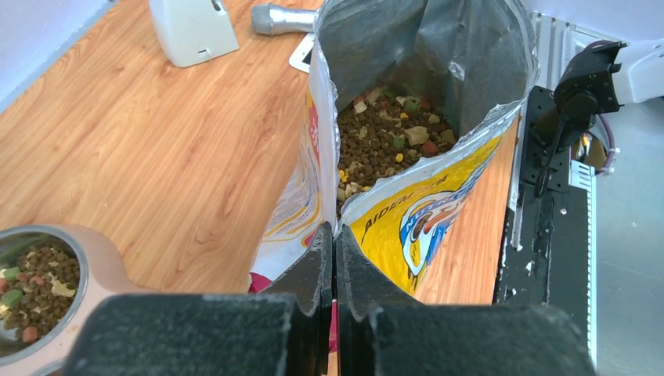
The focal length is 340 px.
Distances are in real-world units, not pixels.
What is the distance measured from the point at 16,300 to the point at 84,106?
27.3cm

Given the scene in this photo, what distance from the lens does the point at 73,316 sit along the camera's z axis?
1.056 ft

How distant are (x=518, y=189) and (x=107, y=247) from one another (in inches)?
21.73

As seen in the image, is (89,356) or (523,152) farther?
(523,152)

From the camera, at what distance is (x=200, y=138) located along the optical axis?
47.8cm

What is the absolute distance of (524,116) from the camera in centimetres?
56.0

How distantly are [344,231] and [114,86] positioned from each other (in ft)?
1.724

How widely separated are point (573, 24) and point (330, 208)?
0.810m

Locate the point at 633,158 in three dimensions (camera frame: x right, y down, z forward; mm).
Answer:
(485, -54, 550)

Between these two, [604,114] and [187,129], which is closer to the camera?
[187,129]

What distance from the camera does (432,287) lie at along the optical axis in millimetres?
425

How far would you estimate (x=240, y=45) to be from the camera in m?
0.560

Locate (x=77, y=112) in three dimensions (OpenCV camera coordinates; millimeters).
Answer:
(-369, -112, 474)

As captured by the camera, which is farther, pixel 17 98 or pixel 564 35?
pixel 564 35

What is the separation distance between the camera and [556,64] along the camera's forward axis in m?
0.630

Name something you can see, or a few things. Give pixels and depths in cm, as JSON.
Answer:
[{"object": "pet food", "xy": [384, 135], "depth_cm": 38.4}]

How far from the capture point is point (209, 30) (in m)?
0.503

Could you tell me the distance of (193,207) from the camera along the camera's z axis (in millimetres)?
435
